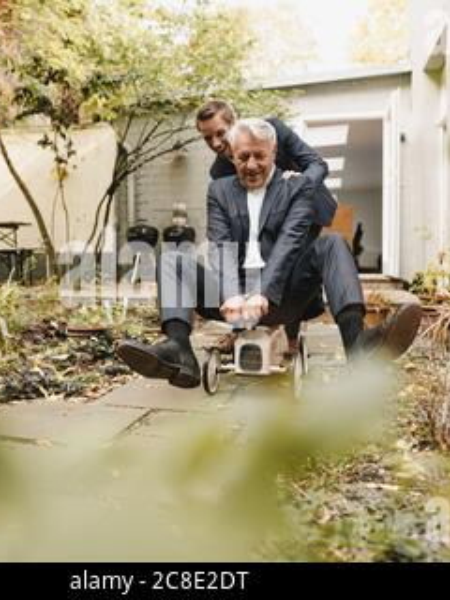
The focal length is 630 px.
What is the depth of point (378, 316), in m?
4.270
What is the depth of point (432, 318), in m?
3.822
